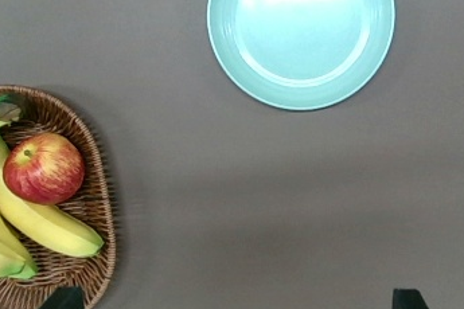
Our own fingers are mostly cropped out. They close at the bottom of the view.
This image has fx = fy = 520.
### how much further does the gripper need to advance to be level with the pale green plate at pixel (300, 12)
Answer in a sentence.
The approach-axis offset between the TCP and the pale green plate at pixel (300, 12) is 41.5 centimetres.

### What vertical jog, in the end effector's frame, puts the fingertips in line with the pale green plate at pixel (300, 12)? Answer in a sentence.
The TCP, moving up or down in gripper coordinates to center on the pale green plate at pixel (300, 12), needs to go 12.4 centimetres up.

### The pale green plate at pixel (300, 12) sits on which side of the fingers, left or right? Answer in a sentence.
In this image, the pale green plate at pixel (300, 12) sits on the gripper's right.

